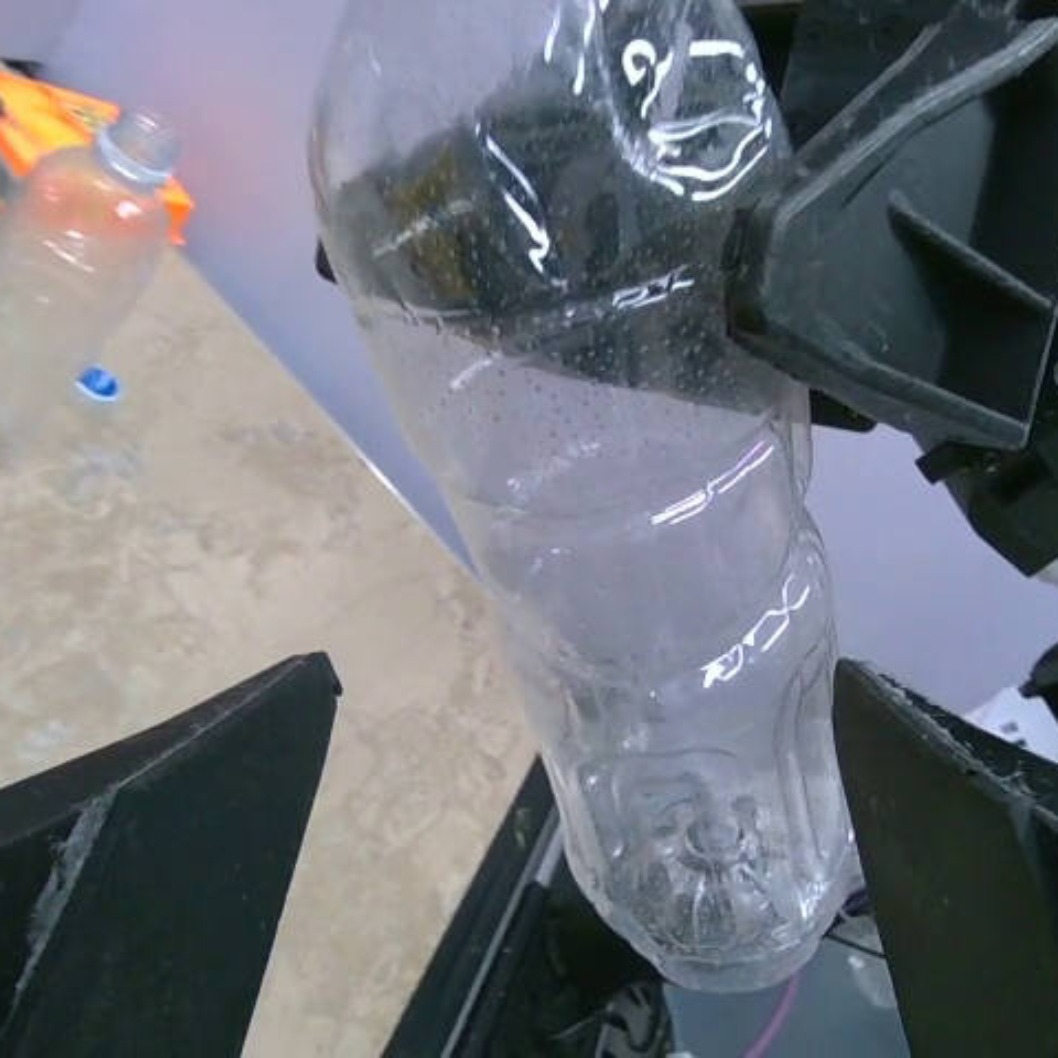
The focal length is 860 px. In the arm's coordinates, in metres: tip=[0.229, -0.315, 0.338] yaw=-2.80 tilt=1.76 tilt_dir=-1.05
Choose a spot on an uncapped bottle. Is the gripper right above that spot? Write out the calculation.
Uncapped bottle: pixel (42, 265)
Going straight down, the gripper lands at: (579, 677)
Offset right in the image: about -0.176 m
Offset up in the image: about 0.292 m
Image right, in the arm's axes = (cos(yaw), sin(yaw)) = (cos(-2.80), sin(-2.80)) = (-0.942, -0.335)
Image up, in the arm's axes = (-sin(yaw), cos(yaw)) = (0.335, -0.942)
Move = offset right * image right + offset up * image up = -0.176 * (-0.942, -0.335) + 0.292 * (0.335, -0.942) = (0.264, -0.216) m
Target = tip + move = (0.229, -0.315) + (0.264, -0.216) = (0.493, -0.531) m
Distance to move = sqrt(0.264^2 + (-0.216)^2) = 0.341 m
Lined up (within 0.02 m)? 0.341 >= 0.02, so no
